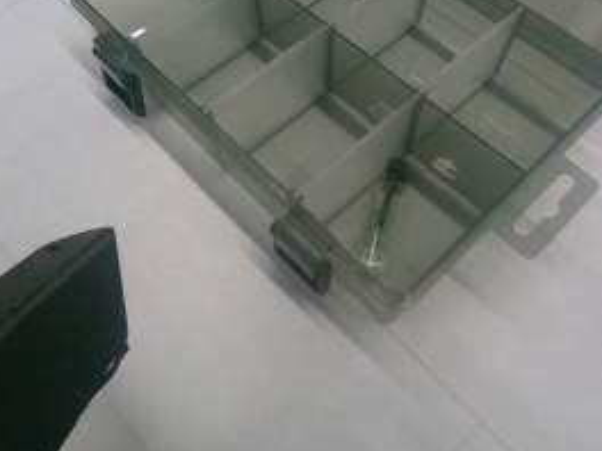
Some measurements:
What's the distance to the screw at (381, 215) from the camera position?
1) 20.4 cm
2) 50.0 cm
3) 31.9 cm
1
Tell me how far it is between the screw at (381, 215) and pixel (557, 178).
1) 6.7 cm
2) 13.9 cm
1
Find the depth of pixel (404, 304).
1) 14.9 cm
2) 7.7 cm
1
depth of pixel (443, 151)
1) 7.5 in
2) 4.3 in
1
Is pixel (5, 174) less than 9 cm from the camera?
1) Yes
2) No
2
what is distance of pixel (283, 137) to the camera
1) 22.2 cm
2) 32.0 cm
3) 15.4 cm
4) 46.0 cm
1
